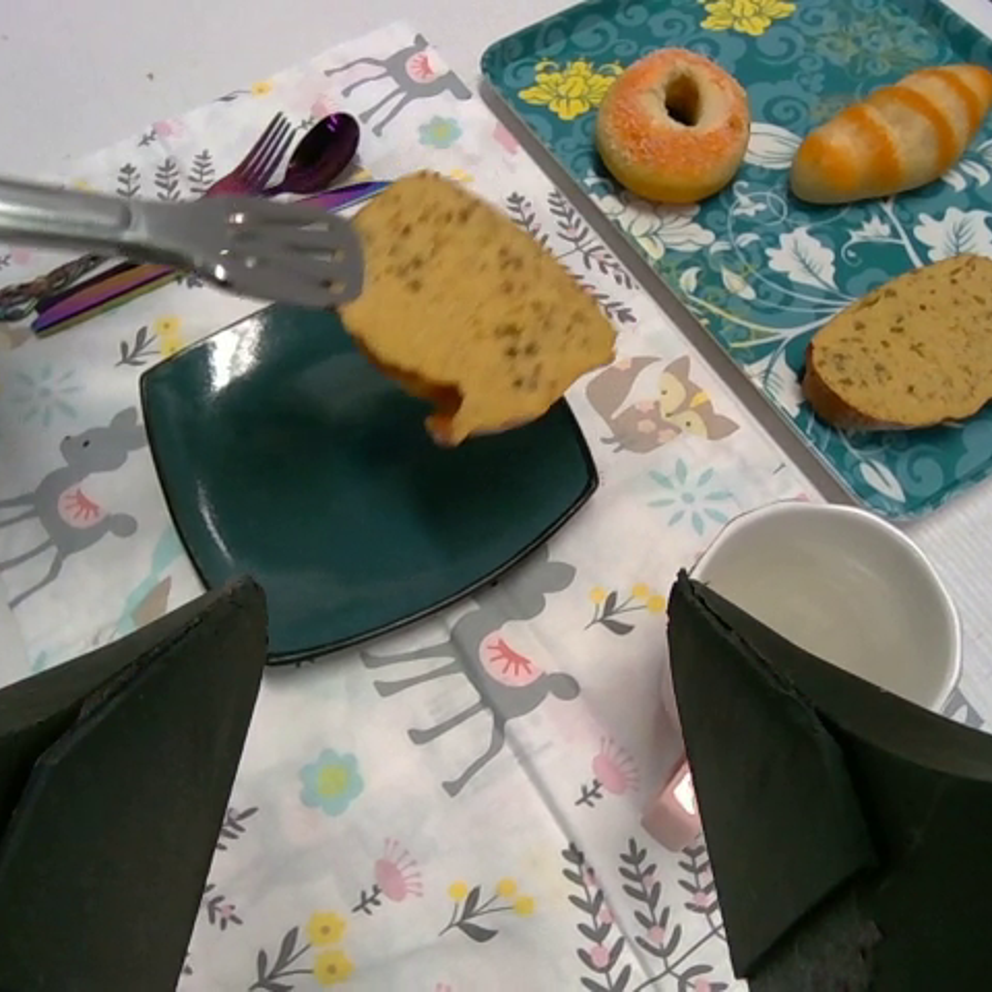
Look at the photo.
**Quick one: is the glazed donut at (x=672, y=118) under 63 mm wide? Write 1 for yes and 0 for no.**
0

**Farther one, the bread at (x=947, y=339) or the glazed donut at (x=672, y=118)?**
The glazed donut is further.

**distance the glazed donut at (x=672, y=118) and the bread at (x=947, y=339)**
About 20.0 cm, straight-line.

